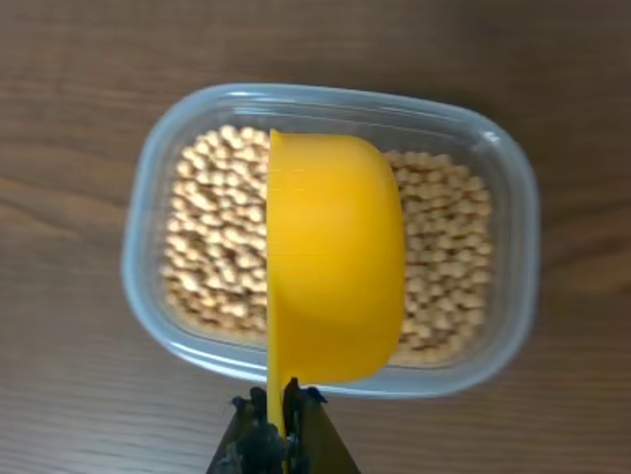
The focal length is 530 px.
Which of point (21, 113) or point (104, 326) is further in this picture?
point (21, 113)

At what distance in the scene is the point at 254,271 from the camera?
22.9 cm

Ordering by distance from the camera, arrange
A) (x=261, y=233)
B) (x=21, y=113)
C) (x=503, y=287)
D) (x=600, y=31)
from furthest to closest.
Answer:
(x=600, y=31) → (x=21, y=113) → (x=261, y=233) → (x=503, y=287)

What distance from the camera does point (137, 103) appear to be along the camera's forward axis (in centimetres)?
29.6

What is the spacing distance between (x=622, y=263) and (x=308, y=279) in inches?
9.60

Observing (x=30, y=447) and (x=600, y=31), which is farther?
(x=600, y=31)

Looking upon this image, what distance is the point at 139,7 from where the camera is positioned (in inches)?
12.14

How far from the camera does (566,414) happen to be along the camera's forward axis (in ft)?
0.890

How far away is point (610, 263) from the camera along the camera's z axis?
0.288 m

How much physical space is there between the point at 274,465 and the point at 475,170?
0.611 feet

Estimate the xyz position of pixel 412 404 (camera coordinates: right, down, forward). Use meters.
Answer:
(0.048, 0.084, 0.269)

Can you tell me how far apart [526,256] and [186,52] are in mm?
214

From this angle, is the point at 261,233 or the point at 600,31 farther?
the point at 600,31

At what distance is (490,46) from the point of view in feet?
1.021

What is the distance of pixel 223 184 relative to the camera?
0.769 ft

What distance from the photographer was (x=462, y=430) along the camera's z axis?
0.877 feet

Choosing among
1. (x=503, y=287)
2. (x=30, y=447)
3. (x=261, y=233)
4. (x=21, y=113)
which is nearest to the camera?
(x=503, y=287)

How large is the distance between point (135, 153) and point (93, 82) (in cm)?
5.2

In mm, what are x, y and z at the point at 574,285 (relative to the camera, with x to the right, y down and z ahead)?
(133, 25, 285)

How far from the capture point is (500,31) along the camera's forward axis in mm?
313

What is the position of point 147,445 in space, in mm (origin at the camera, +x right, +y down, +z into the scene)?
(-86, 106, 260)

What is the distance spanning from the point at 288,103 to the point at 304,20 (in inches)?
4.44

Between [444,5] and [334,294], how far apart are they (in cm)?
26.5
